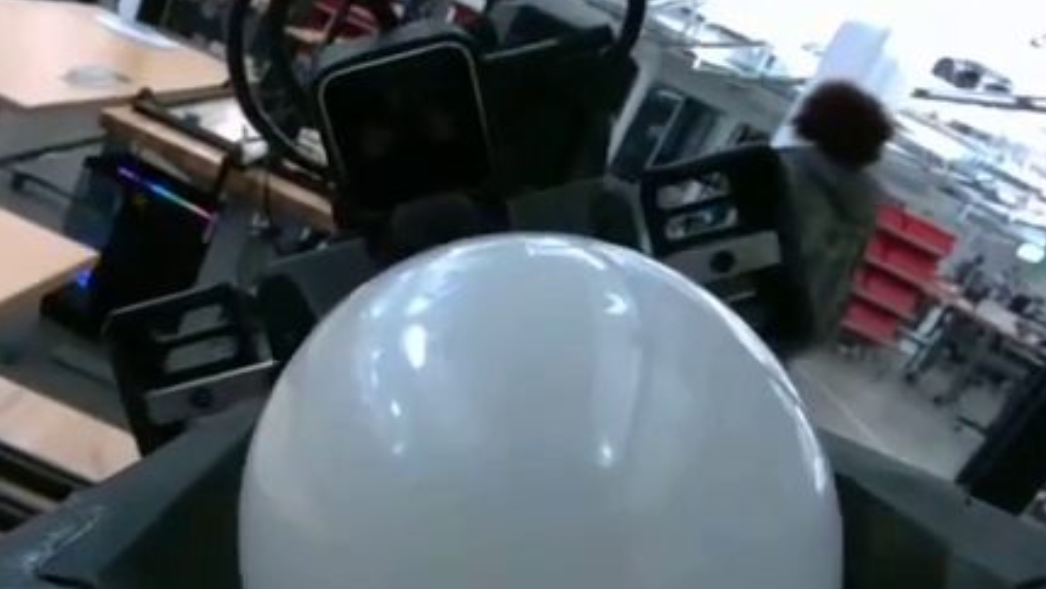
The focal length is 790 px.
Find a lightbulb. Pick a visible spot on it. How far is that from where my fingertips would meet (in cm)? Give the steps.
Where the fingertips would meet: at (507, 437), depth: about 11.0 cm
Lightbulb: at (538, 509), depth: about 7.3 cm
Forward = object depth - fingertip depth = 7.3 - 11.0 = -3.7 cm
Right of the fingertips: about 0.0 cm
Down from the fingertips: about 0.0 cm
Distance = sqrt(forward^2 + right^2 + down^2) = sqrt((-3.7)^2 + 0.0^2 + 0.0^2) = 3.7 cm
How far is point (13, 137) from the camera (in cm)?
303.9
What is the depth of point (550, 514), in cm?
7.3
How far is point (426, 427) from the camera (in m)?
0.076
